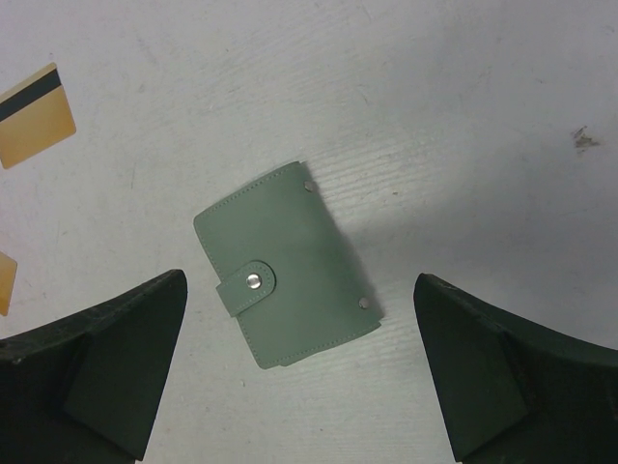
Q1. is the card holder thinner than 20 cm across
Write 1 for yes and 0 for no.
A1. 1

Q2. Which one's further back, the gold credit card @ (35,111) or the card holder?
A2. The gold credit card

